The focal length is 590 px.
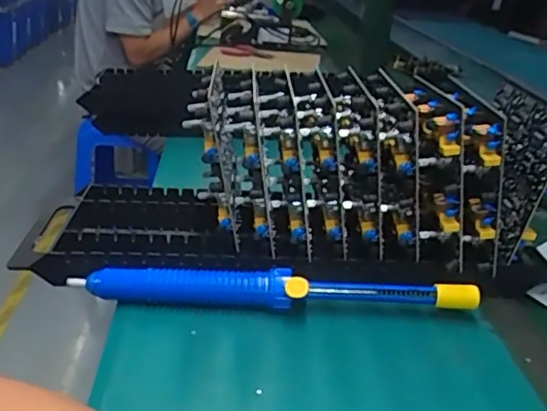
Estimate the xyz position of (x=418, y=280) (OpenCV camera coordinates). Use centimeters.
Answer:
(11.7, 6.0, 47.3)

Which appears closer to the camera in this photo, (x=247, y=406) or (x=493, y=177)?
(x=247, y=406)

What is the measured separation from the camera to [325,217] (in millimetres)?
500

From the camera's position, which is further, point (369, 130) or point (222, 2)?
point (222, 2)

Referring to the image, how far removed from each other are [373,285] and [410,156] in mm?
107

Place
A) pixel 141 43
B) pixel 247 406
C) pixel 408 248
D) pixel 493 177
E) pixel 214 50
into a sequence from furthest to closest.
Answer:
pixel 141 43
pixel 214 50
pixel 408 248
pixel 493 177
pixel 247 406

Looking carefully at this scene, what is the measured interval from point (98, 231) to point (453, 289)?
0.999 feet

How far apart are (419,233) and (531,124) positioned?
0.137 meters

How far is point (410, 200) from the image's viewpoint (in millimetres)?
477

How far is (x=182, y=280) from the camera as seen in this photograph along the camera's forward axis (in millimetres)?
463

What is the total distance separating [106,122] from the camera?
2.659 feet

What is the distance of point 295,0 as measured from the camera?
135.8 cm

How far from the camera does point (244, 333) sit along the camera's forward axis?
44.5 cm

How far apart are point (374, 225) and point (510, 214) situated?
4.66 inches

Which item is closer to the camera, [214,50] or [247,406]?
[247,406]

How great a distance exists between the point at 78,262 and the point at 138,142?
1.242 meters

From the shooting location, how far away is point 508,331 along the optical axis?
1.511 feet

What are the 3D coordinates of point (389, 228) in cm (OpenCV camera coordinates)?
(10.1, 2.0, 51.2)

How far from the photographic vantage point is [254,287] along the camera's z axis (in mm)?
465

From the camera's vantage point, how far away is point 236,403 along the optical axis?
15.04 inches

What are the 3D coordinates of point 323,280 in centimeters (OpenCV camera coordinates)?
(4.0, 5.9, 46.6)

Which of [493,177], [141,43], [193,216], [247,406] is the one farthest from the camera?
[141,43]

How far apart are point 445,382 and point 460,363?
26 mm
